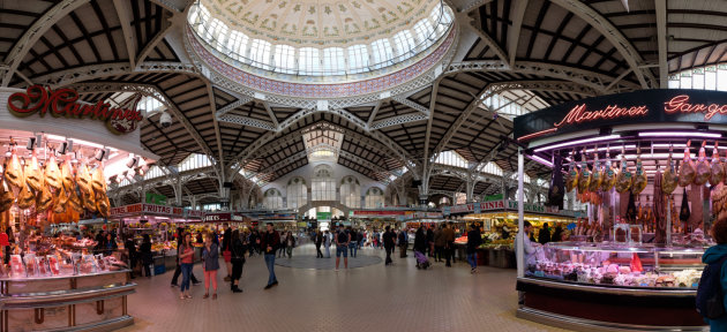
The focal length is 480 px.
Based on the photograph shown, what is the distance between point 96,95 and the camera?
2162 cm

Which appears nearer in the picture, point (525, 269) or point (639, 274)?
point (639, 274)

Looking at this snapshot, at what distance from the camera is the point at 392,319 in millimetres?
6922

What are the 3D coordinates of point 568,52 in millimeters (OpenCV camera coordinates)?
(7426, -4121, 17250)

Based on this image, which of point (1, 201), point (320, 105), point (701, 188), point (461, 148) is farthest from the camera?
point (461, 148)

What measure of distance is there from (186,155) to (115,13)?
26.3 metres

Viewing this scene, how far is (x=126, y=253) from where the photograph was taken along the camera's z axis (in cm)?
1135

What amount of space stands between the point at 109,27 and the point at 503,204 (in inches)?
610

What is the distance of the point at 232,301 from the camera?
347 inches

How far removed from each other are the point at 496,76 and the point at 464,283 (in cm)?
1436

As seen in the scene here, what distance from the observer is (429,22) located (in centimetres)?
2533

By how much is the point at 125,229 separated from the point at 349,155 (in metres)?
23.7

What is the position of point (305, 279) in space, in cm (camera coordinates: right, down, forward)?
(-151, 294, 1230)

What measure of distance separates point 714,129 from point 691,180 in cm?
102

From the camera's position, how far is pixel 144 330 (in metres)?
6.53

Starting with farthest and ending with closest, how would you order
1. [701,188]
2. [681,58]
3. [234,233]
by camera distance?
[681,58] → [234,233] → [701,188]

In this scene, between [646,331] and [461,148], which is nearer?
[646,331]

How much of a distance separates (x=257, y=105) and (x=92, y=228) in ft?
47.8

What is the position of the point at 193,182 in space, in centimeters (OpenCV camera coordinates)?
(-1794, 176, 5016)

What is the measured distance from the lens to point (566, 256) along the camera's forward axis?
22.3ft

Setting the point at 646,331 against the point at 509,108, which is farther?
the point at 509,108

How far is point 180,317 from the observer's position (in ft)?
24.2

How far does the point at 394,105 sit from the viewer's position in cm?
2939
